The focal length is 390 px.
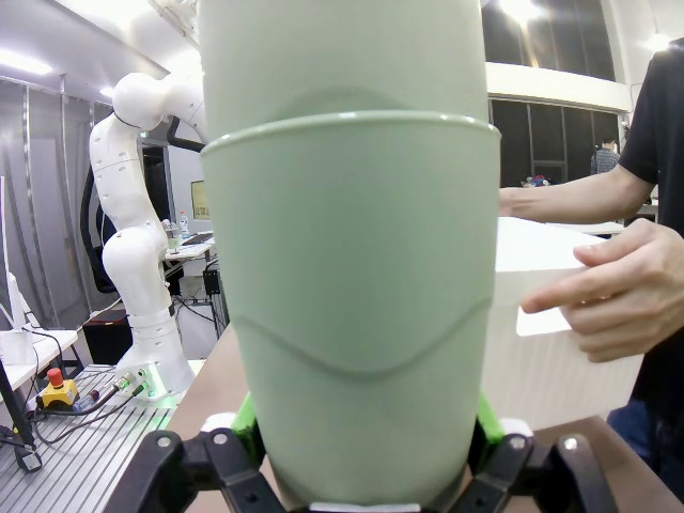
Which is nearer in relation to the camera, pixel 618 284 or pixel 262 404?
pixel 262 404

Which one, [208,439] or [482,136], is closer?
[482,136]

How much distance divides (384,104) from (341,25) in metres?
0.017

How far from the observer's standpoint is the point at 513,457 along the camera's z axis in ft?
0.284

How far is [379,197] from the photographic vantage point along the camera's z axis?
0.065m

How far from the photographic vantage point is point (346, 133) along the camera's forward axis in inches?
2.44

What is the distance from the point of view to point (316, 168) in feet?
0.211

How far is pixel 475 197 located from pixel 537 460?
0.073 meters

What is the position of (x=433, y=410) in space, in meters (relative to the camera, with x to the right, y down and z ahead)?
(0.023, 0.033, 0.082)

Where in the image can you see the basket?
(556, 331)

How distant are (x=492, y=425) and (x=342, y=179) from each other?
0.278 feet

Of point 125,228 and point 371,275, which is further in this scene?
point 125,228

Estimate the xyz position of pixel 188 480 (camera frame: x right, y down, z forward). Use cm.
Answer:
(-4.0, 5.9, 9.2)

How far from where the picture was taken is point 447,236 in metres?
0.071

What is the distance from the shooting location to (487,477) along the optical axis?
0.267ft

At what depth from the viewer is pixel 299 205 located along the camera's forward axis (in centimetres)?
6.7

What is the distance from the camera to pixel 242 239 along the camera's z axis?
75 millimetres
